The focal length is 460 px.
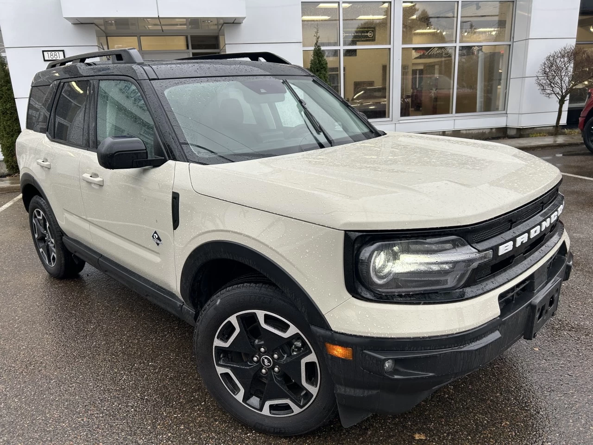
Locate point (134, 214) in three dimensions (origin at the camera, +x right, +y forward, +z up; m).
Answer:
(-0.94, 2.70, 0.05)

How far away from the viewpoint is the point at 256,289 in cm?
210

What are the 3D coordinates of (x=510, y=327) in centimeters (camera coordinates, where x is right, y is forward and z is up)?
(86, 188, -43)

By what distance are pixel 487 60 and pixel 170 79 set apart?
485 inches

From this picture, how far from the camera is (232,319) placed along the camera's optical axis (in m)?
2.20

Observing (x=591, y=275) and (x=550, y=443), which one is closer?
(x=550, y=443)

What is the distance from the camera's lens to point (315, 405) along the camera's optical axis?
81.4 inches

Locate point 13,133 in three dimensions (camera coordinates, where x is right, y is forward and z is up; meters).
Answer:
(-6.10, 10.02, 1.92)

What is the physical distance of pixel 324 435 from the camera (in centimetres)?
224

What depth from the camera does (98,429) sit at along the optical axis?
2.38 metres

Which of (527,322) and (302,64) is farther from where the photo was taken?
(302,64)

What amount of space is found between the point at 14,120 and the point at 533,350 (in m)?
10.8

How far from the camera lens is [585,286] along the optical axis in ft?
12.6

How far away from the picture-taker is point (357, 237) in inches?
67.9

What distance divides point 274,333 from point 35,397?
159 cm

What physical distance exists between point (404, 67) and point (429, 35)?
1.07 metres

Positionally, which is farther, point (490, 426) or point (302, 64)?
point (302, 64)

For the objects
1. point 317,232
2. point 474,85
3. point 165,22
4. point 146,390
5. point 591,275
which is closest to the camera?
point 317,232

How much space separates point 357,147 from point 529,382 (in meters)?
1.66

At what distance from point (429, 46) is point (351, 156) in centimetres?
1120

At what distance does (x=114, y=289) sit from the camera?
4156mm

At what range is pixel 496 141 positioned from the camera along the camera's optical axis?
12.4 m

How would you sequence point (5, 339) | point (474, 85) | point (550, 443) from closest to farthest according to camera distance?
point (550, 443) → point (5, 339) → point (474, 85)
